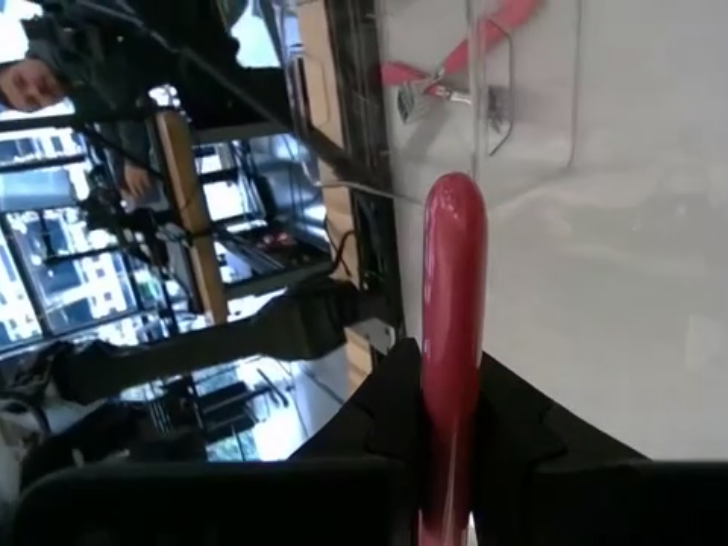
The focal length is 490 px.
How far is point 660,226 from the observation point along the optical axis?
0.307 metres

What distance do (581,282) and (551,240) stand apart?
0.141 ft

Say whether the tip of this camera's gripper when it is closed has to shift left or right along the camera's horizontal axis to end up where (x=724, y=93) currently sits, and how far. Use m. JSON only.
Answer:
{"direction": "right", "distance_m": 0.189}

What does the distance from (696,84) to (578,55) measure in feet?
0.300

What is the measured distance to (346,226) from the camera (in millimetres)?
600

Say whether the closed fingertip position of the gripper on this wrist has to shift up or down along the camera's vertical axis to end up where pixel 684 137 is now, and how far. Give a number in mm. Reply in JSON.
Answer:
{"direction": "up", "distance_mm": 103}

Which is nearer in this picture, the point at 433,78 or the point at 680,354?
the point at 680,354

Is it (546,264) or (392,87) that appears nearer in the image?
(546,264)

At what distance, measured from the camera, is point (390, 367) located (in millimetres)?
90

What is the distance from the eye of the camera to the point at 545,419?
6.8 cm

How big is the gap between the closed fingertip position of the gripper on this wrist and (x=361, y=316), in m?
0.538

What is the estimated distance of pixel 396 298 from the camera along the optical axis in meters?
0.586

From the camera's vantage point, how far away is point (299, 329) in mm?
607

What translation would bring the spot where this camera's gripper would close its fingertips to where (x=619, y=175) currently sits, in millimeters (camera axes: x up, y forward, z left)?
(88, 221, -161)

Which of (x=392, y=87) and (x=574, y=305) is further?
(x=392, y=87)

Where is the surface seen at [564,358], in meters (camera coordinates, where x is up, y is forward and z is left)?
(-0.069, 0.387, -0.163)

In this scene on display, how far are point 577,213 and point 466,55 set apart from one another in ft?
0.601

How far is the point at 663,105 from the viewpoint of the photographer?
299mm

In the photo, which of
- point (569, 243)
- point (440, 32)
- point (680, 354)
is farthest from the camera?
point (440, 32)

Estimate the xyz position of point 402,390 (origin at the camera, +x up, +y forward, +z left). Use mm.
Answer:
(-19, 79, -6)

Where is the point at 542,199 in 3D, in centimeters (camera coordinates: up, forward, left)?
(6.0, 39.3, -14.6)

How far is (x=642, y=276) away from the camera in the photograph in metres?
0.321

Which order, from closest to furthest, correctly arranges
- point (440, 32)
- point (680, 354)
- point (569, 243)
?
point (680, 354) < point (569, 243) < point (440, 32)

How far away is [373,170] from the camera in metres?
0.561

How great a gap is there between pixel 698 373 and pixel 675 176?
0.124m

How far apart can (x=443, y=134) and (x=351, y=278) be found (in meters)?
0.226

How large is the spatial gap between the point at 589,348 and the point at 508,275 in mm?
99
